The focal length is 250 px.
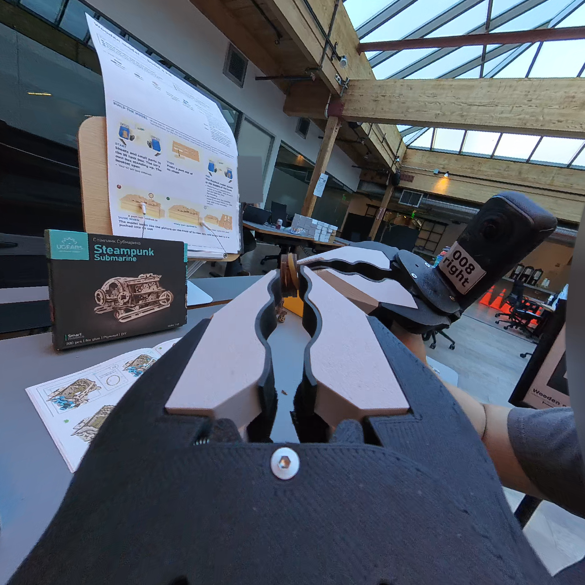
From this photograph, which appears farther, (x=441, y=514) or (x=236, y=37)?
(x=236, y=37)

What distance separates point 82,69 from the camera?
9.313 ft

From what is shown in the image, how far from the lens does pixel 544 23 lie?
398.6 cm

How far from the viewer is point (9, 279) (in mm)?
938

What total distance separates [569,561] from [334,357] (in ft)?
6.608

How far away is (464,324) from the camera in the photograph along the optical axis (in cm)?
462.0

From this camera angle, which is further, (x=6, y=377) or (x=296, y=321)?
(x=296, y=321)

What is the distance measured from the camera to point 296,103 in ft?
16.208

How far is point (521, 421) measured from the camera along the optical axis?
32.3 cm

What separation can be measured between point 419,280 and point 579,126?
4751 mm

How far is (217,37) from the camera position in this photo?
3.655m

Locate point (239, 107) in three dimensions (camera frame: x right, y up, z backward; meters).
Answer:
(-0.938, 3.303, -4.379)

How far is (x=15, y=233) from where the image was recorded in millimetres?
945

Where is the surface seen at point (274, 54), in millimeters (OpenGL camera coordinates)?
(-318, 4100, -4231)

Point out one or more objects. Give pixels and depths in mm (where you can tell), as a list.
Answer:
- instruction sheet (168, 142): 489 mm
- open booklet (94, 389): 324 mm
- dark kit box (117, 291): 398 mm
- thin wooden pin (312, 260)
- grey table (28, 373): 317 mm

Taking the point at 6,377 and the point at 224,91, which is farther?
the point at 224,91

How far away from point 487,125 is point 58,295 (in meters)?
4.906

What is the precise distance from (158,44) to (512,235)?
4.753 meters
